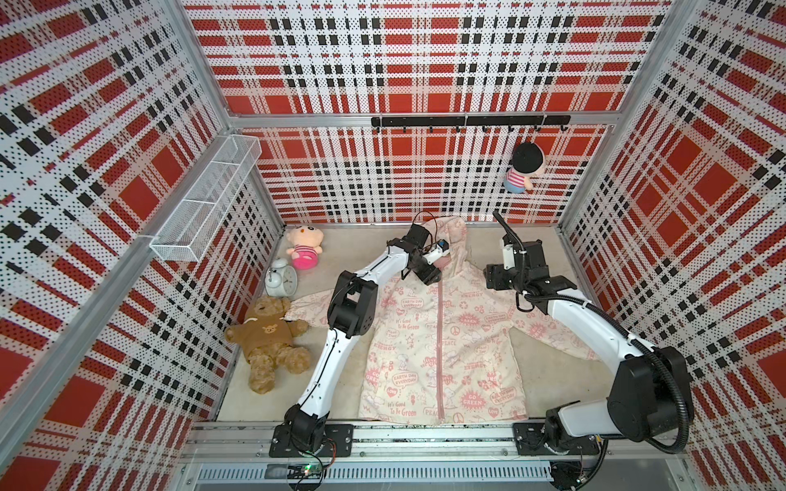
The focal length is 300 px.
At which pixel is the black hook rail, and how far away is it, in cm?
(565, 120), 91.0 cm
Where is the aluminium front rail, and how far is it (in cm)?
(385, 454), 74.3 cm
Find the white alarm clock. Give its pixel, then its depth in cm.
(282, 279), 94.4 cm
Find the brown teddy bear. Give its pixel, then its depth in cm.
(265, 336), 85.1 cm
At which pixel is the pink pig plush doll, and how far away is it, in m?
(305, 248), 1.073 m
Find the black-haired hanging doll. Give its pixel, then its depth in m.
(528, 158), 0.942 m
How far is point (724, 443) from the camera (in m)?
0.647
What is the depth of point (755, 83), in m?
0.579
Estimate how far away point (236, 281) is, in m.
0.977
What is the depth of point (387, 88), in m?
0.859
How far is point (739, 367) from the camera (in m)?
0.615
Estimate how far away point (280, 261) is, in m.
0.965
